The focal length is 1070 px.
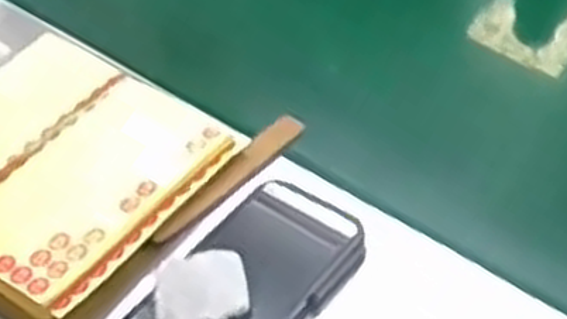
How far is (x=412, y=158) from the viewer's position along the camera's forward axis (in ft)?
4.545

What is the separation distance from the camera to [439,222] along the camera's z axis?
1415 millimetres

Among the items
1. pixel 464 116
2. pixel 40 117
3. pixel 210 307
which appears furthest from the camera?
pixel 464 116

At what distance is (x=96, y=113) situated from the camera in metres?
0.692

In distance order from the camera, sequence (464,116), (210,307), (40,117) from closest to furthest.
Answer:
(210,307) → (40,117) → (464,116)

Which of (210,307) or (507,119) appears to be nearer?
(210,307)

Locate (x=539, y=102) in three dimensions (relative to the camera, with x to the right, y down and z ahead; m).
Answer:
(0.328, -0.074, 1.348)

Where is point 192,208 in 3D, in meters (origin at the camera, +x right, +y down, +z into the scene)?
(-0.054, 0.029, 0.650)

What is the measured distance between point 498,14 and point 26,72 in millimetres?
706

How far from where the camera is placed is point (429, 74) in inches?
52.74

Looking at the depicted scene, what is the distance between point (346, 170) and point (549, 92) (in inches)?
11.03

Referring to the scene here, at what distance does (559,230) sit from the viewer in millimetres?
1391

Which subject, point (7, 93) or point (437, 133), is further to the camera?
point (437, 133)

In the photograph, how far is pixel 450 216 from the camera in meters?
1.410

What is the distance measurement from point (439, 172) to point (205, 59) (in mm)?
502

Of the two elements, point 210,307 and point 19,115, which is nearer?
point 210,307

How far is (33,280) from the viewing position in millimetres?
607

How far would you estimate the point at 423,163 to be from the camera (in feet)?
4.545

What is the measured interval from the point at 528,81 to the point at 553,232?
0.213m

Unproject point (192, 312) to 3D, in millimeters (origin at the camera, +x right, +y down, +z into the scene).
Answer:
(-49, 83, 590)

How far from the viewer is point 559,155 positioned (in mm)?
1377

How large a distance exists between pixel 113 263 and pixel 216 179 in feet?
0.269

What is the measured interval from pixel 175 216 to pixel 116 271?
0.049m
